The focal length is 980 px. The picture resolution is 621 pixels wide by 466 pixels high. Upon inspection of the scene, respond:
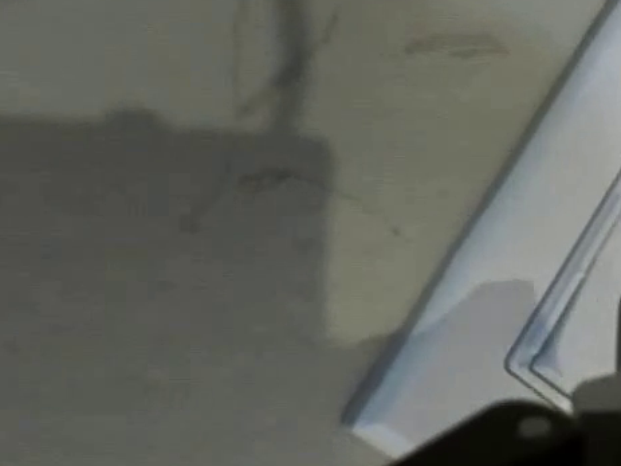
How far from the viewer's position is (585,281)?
8.51 inches

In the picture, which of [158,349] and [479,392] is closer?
[158,349]

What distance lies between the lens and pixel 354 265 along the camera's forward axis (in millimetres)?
198

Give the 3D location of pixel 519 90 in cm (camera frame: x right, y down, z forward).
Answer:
(4.5, -3.1, 21.0)

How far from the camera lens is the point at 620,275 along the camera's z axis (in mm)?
220

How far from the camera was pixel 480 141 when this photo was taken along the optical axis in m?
0.21

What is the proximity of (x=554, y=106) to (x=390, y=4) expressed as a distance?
1.72 inches

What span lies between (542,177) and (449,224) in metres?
0.02

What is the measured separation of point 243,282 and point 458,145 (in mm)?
53

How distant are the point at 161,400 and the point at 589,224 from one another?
0.326 feet

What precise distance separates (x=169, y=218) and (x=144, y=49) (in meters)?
0.03

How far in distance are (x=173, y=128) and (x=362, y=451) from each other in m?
0.07

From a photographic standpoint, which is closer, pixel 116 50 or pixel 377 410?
pixel 116 50

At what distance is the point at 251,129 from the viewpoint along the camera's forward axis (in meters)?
0.19

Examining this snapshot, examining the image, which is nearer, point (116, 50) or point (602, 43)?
point (116, 50)

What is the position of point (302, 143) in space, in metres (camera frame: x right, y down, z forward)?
(-0.001, -0.017, 0.192)

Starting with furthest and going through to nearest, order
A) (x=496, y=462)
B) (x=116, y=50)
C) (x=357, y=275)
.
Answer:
(x=357, y=275)
(x=116, y=50)
(x=496, y=462)

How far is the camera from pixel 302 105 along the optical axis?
191 mm

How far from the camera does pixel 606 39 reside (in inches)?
8.49

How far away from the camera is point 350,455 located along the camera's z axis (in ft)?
0.66

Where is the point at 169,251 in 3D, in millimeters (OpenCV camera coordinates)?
(-24, 4, 184)

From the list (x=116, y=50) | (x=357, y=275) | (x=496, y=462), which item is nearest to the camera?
(x=496, y=462)

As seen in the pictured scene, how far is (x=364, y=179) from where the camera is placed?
0.648 ft
